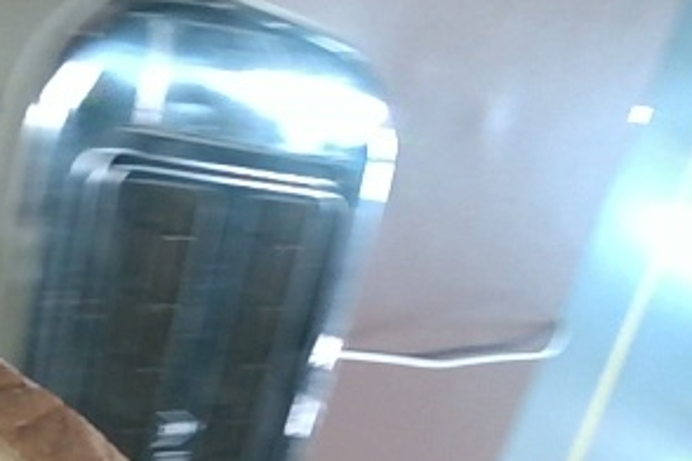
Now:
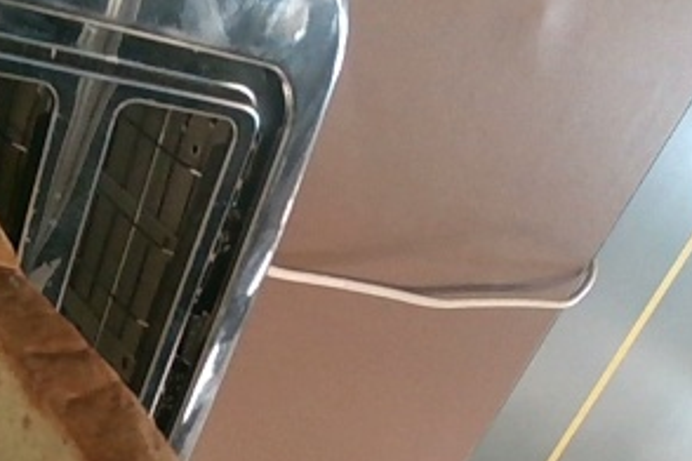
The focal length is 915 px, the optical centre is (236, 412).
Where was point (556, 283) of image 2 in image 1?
[530, 339]
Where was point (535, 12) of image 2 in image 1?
[481, 117]
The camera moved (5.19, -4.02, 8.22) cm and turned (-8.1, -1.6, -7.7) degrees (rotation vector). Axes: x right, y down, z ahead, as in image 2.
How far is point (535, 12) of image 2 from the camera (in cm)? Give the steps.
In image 1: (481, 117)
Lens distortion: small
With the camera's turn undone = (481, 117) rotated by (8.1, 1.6, 7.7) degrees = (572, 4)
Disparity in x = 572 - 535 = 37 px
Pixels from centre = 572 - 236 = 336 px
Depth = (focal length * move right - pixels from centre * move ahead) / disparity = (915 * 5.19 - 336 * 8.22) / 37 = (4748.85 - 2761.92) / 37 = 1986.93 / 37 = 53.7 cm
